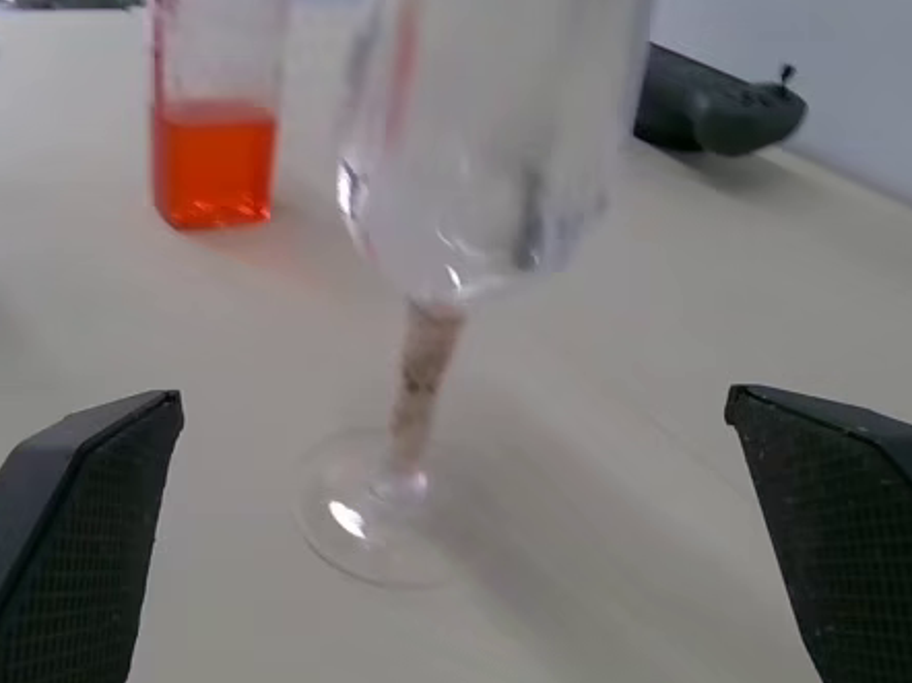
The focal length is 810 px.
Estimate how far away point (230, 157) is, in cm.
37.7
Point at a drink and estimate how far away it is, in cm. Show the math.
Position in the image: (213, 143)
Edges: (155, 165), (271, 165)
Size in pixels = 271 - 155 = 116 px
True size ≈ 5.4 cm
Depth = focal length * true size / size in pixels = 810 * 5.4 / 116 = 37.7 cm
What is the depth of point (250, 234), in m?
0.403
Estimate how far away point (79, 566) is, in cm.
7.0
